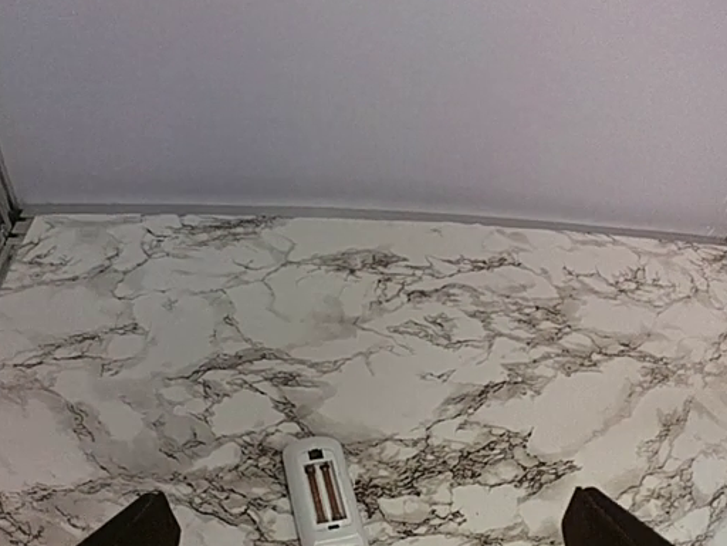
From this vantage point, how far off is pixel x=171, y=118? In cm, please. 47.0 cm
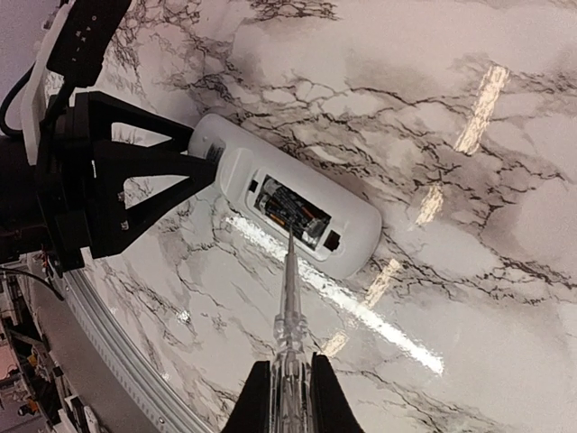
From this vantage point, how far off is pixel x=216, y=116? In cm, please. 20.1 cm
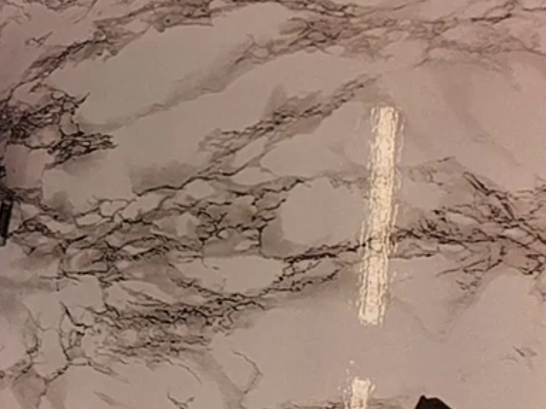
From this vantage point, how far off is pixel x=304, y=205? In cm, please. 31.7 cm
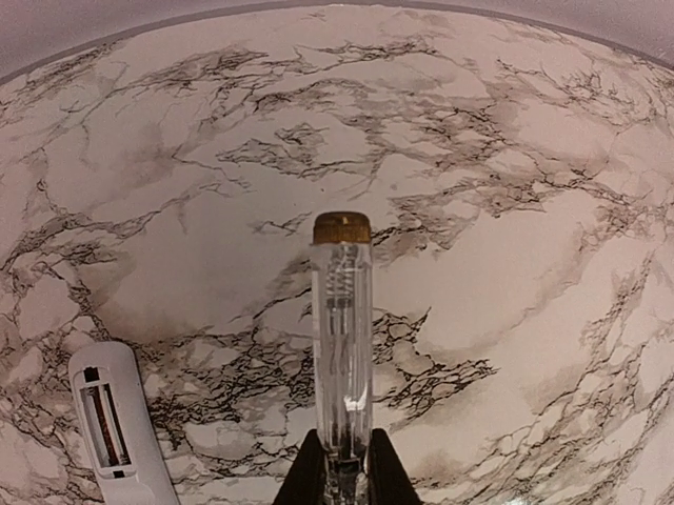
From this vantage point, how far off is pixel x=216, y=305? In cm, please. 19.1 cm
